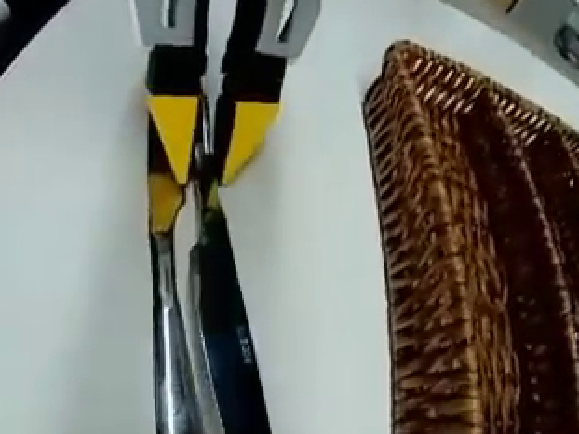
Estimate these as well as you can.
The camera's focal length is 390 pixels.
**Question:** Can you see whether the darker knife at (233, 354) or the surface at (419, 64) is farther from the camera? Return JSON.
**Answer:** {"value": "surface at (419, 64)"}

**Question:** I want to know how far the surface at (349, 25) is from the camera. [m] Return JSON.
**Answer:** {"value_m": 0.363}

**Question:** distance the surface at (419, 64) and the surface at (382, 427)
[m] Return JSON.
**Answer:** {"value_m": 0.235}

